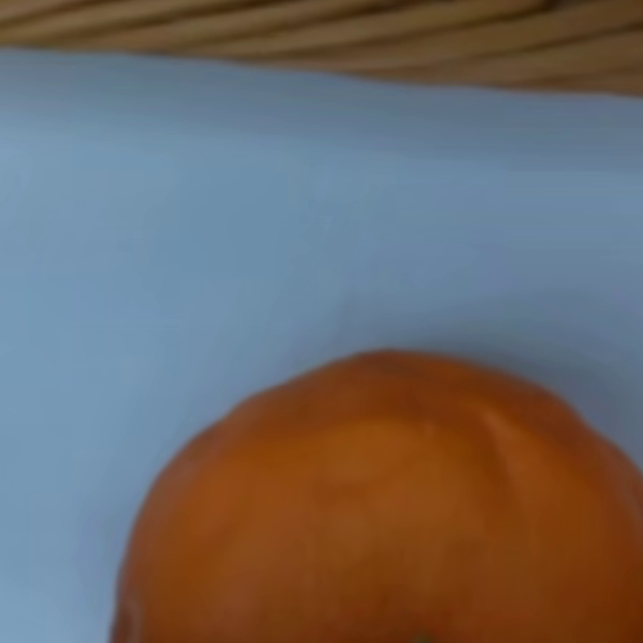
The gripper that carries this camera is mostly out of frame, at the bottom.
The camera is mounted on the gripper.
Prompt: What is the lateral distance, with direction, from the gripper tips to the orange? In cm, please. Use a full sentence.
Response: The arm's lateral step to align the jaws with the orange is 0.8 centimeters right.

Prompt: The orange — depth? In cm, please. Use a full sentence.
Response: Looking through the camera, the orange is about 10.9 centimeters away.

Prompt: Based on the wrist camera image, which vertical direction must the end effector shift to point directly at the orange? Use a full sentence.
Response: Pointing the TCP at the orange means moving it in the image up.

